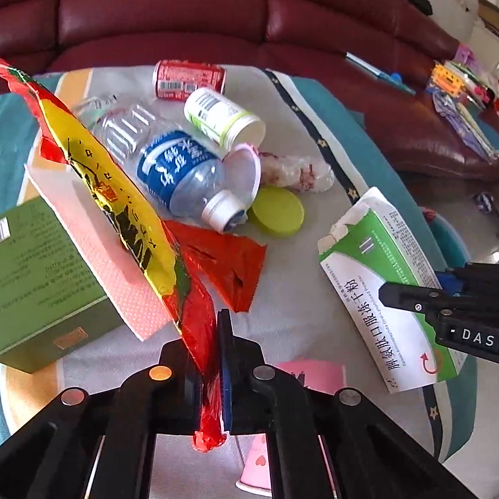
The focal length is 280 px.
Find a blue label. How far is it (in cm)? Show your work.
Position in the image: (174, 154)
Endpoints: (147, 188), (194, 139)
Apparent size = √((194 − 147)² + (188 − 139)²) = 68 px
Actual size ≈ 5.4 cm
Distance = focal length × actual size / apparent size = 280 × 5.4 / 68 = 22.2 cm
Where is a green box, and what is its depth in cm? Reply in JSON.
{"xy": [40, 304], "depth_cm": 13.3}
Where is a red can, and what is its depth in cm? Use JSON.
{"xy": [174, 78], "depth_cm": 30.9}
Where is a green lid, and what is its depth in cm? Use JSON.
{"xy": [278, 212], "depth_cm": 25.6}
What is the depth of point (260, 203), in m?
0.258
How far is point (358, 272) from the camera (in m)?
0.197
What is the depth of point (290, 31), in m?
0.757
